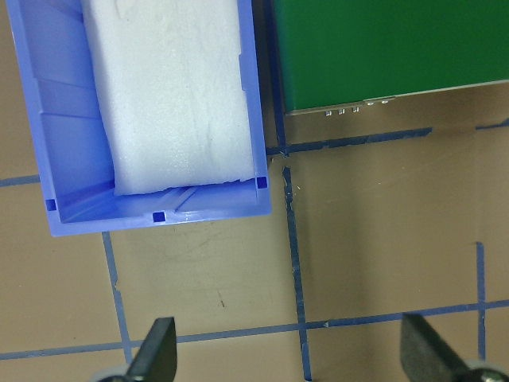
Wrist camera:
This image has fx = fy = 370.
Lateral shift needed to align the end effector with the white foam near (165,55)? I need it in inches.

4.4 in left

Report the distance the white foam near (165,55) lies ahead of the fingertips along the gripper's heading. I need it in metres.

Approx. 0.252 m

